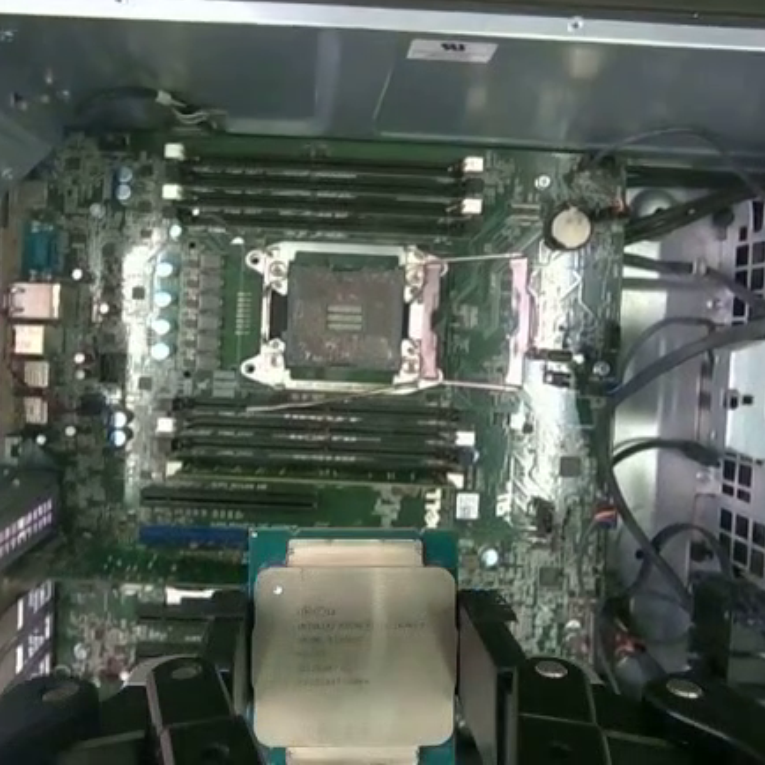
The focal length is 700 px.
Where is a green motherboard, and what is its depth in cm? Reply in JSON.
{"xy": [291, 332], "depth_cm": 35.8}
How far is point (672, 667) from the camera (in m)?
0.35
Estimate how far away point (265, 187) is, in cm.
35.8
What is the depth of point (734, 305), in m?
0.36
